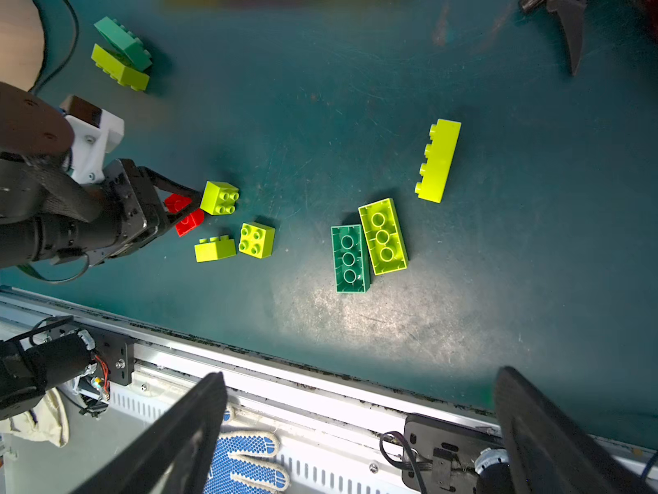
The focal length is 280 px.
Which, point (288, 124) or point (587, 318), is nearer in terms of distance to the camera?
point (587, 318)

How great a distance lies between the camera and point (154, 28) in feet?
1.198

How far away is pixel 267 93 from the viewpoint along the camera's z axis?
0.312 m

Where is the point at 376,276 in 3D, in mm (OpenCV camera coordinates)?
(52, 27, 289)

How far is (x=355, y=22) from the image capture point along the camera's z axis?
26.5cm

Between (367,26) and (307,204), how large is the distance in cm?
17.9

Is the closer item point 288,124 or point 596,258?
point 596,258

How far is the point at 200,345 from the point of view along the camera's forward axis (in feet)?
1.311

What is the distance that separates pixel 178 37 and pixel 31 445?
739 mm

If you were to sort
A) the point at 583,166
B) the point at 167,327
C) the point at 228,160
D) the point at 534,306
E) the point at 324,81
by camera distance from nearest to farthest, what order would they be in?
the point at 583,166 → the point at 534,306 → the point at 324,81 → the point at 228,160 → the point at 167,327

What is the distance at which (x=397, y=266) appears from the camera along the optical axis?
261 millimetres

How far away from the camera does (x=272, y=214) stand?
32.9 cm

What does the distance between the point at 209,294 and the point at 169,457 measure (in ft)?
1.071

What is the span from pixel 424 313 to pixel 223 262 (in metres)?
0.251

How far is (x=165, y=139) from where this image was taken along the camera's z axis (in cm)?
38.0

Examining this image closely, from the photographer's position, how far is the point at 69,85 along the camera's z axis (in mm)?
442

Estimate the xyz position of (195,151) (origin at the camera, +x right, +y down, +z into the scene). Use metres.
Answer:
(-0.170, -0.116, 0.362)
